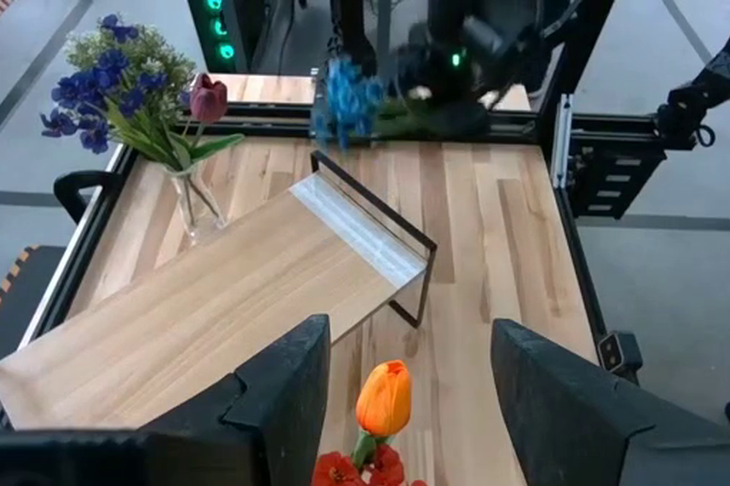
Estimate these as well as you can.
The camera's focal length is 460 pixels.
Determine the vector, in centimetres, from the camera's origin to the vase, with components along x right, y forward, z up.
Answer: (-26.9, 72.2, 6.9)
